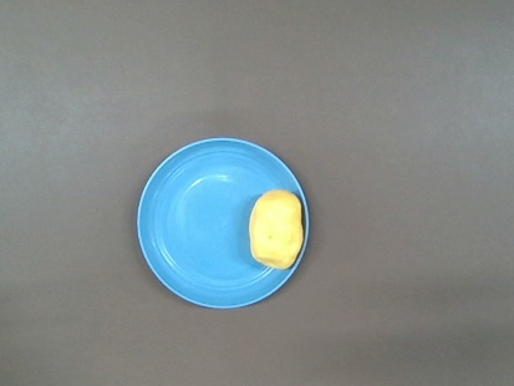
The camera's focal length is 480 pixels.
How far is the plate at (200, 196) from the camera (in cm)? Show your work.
Actual span: about 20.1 cm
Edge pixels: (222, 138), (222, 308)
Apparent span = 308 - 138 = 170 px
Distance from the camera = focal length * actual span / apparent span = 480 * 20.1 / 170 = 56.8 cm
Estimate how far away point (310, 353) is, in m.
0.607
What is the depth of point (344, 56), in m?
0.556
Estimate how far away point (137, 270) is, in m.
0.593
